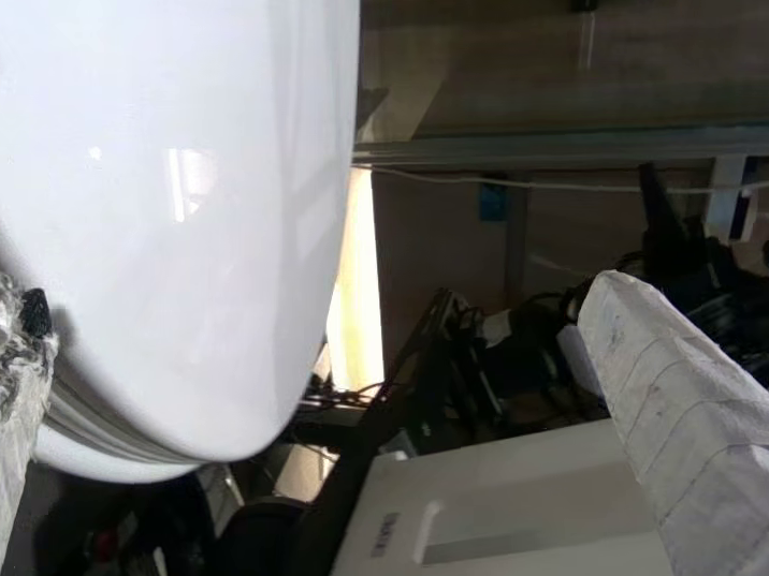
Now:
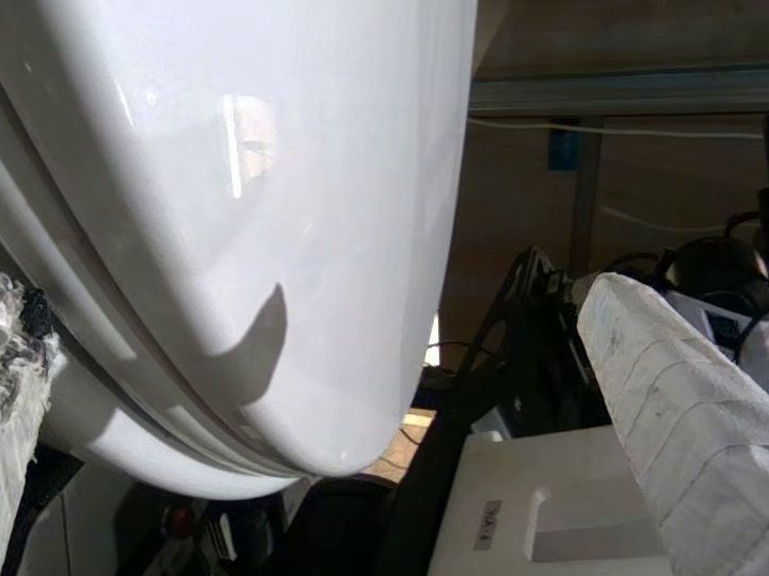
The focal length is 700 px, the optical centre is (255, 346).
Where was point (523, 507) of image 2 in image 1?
[417, 518]
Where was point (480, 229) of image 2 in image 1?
[420, 277]
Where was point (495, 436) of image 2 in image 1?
[400, 455]
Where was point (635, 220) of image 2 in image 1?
[563, 268]
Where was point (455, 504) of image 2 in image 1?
[359, 519]
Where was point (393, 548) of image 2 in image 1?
[299, 562]
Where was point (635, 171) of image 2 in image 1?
[560, 221]
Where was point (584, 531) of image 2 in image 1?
[469, 536]
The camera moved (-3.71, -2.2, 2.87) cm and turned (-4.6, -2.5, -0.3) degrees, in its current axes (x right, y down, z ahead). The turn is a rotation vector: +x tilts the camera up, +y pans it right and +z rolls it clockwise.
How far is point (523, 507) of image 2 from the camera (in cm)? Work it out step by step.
In image 1: (417, 518)
Lens distortion: small
Corrected for the turn = (417, 518) rotated by (4.6, 2.5, 0.3) degrees = (446, 462)
Disparity in x = 446 - 523 = -77 px
Pixels from centre = 446 - 255 = 191 px
Depth = (focal length · move right - pixels from centre · move ahead) / disparity = (700 · (-3.71) - 191 · 2.87) / (-77) = (-2597 - 548.17) / (-77) = -3145.17 / (-77) = 40.8 cm
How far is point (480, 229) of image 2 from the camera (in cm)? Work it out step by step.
In image 1: (420, 277)
Lens distortion: small
Corrected for the turn = (420, 277) rotated by (4.6, 2.5, 0.3) degrees = (455, 220)
Disparity in x = 455 - 480 = -25 px
Pixels from centre = 455 - 255 = 200 px
Depth = (focal length · move right - pixels from centre · move ahead) / disparity = (700 · (-3.71) - 200 · 2.87) / (-25) = (-2597 - 574) / (-25) = -3171 / (-25) = 126.8 cm
